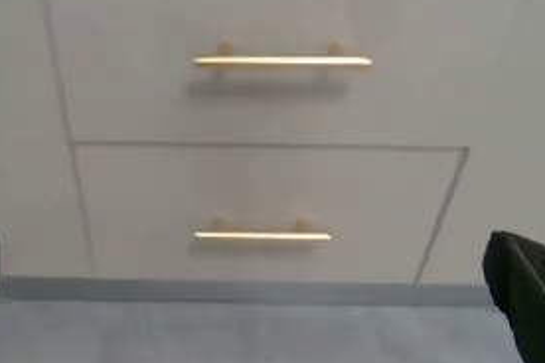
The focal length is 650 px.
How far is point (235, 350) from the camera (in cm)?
81.5
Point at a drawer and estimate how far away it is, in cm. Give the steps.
Location: (356, 194)
Edge pixels: (88, 210), (438, 216)
Apparent size = sqrt((438 - 88)^2 + (216 - 210)^2) = 350 px
True size: about 40.7 cm
Distance = focal length * true size / apparent size = 650 * 40.7 / 350 = 75.6 cm
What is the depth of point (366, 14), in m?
0.560
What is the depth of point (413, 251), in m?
0.802
